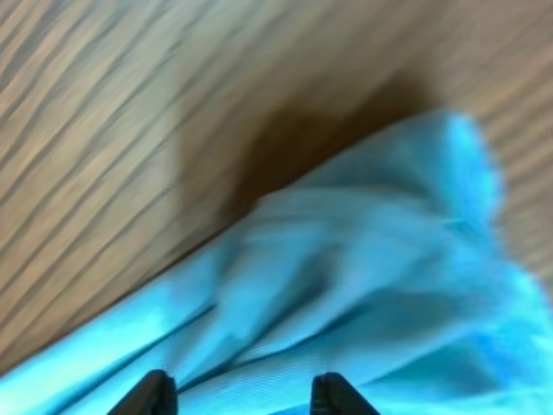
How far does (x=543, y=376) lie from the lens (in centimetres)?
18.4

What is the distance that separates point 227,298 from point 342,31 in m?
0.098

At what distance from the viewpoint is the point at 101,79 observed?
165mm

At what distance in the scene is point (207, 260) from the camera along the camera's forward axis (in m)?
0.180

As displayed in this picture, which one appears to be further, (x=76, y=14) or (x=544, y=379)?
(x=544, y=379)

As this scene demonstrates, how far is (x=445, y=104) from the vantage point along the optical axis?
0.170 m

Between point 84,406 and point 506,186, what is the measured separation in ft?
0.602

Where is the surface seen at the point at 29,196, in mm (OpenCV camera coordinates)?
(-92, -4, 177)

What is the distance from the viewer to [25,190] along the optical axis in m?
0.176

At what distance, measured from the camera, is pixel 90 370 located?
19.4cm

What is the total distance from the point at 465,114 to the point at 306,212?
0.063 m

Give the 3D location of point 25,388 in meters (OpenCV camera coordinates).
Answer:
(-0.105, 0.076, 0.197)

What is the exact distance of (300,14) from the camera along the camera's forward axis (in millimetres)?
161

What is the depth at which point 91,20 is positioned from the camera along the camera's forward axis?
0.160 metres

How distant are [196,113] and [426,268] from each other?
0.306 feet

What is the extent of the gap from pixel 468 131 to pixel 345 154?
0.135 feet

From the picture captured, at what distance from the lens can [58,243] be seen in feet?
0.597

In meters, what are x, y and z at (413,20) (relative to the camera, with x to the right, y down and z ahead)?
(0.044, -0.060, 0.162)

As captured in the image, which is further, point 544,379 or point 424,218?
point 544,379
